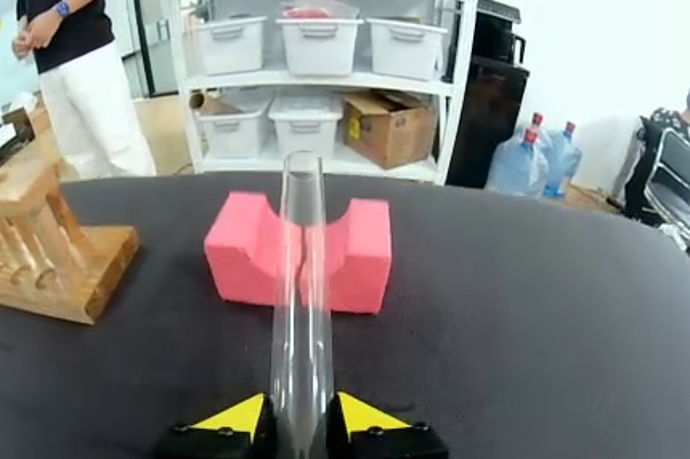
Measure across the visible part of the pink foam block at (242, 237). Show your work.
Physical span ~ 5.6 cm
Endpoints: (241, 303), (244, 192)
Apparent span = sqrt((244 - 241)**2 + (303 - 192)**2) = 111 px
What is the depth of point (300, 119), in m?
1.29
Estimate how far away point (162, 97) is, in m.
2.88
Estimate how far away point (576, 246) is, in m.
0.21
